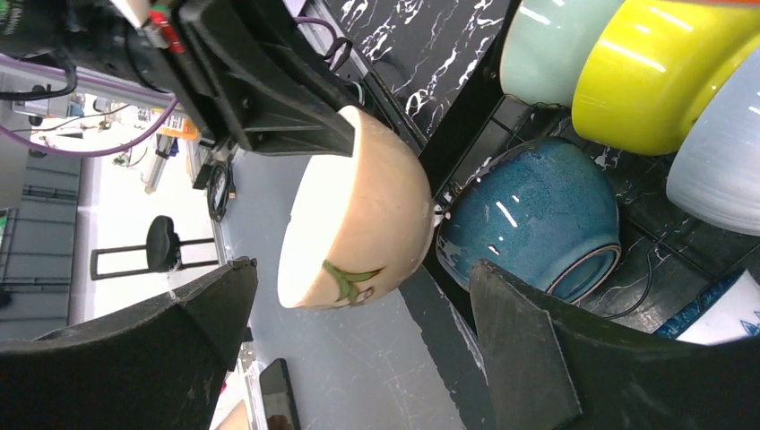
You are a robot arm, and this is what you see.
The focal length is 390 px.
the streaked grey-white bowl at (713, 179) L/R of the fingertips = right
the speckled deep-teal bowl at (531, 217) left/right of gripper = right
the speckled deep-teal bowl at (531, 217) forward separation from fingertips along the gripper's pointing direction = 5.4 cm
